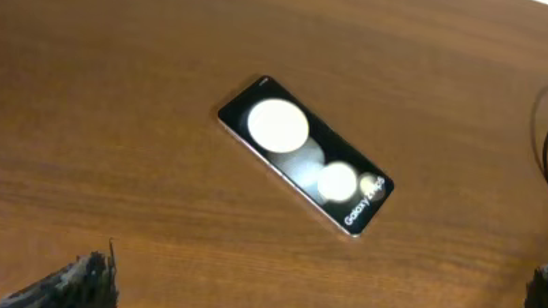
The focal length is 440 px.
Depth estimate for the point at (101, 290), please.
approximately 10 centimeters
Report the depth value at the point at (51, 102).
approximately 39 centimeters
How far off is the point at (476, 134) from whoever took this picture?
approximately 46 centimeters
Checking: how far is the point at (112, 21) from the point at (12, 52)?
approximately 9 centimeters
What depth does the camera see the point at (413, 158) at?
approximately 43 centimeters
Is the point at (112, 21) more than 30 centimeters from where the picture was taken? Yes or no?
yes
